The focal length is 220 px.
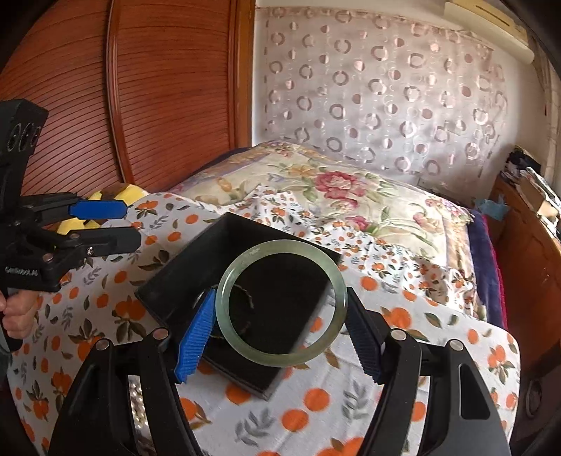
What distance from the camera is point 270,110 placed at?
1906 mm

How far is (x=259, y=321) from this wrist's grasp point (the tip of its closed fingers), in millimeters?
69

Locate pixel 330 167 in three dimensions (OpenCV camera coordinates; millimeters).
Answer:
(286, -388, 1149)

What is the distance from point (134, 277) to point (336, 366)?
0.24 meters

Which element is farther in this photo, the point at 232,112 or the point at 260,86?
the point at 260,86

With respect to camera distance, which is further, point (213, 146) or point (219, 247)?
point (213, 146)

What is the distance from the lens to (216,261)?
0.23 m

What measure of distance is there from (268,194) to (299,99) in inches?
57.36

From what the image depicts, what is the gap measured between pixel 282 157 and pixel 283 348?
44.54 inches

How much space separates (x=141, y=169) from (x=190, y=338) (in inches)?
36.67

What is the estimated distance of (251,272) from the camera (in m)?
0.23

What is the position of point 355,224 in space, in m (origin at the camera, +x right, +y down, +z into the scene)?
(0.276, -0.044, 0.754)

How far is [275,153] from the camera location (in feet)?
3.88

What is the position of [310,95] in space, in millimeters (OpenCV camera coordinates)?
(281, -1280, 1647)

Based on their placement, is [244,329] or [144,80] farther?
[144,80]

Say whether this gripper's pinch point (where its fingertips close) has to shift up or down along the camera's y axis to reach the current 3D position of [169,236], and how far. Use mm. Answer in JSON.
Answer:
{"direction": "up", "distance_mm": 36}

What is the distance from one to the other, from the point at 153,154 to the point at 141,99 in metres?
0.26

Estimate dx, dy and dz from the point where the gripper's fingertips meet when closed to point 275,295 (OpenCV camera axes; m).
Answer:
(-0.005, 0.021, 0.078)

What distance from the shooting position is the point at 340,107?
5.225ft

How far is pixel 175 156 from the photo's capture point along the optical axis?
0.90m

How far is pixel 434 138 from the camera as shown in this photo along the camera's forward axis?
4.308ft

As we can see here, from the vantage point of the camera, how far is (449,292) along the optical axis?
46.3cm

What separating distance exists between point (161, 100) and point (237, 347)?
0.99 m

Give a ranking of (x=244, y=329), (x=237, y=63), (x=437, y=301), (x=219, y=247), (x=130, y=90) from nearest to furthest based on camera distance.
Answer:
(x=244, y=329), (x=219, y=247), (x=437, y=301), (x=130, y=90), (x=237, y=63)

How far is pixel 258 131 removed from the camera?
209.7 centimetres

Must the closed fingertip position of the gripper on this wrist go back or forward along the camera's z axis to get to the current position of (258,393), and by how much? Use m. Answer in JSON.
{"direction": "back", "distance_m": 0.031}

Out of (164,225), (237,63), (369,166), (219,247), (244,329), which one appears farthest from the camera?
(369,166)
